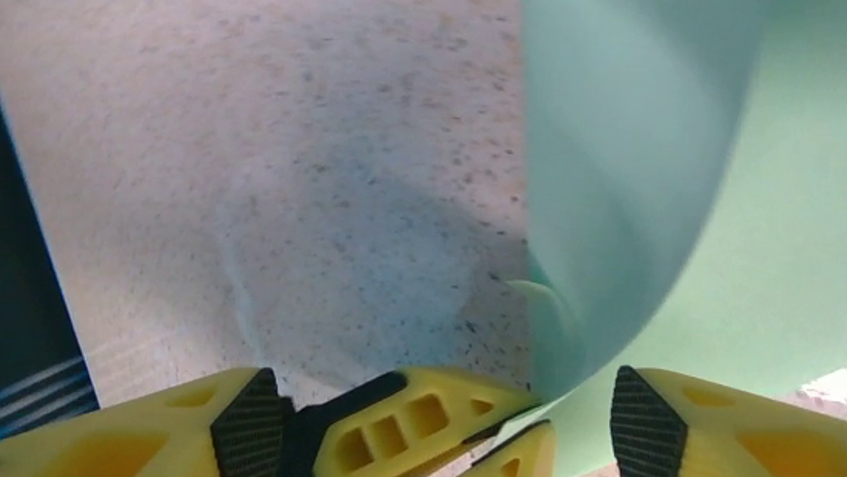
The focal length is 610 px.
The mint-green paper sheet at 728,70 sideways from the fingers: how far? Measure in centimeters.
right: 6.4 cm

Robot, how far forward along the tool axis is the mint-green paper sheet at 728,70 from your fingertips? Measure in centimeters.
6.4 cm

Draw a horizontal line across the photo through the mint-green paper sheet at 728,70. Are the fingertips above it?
no

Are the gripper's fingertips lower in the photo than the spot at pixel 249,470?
no

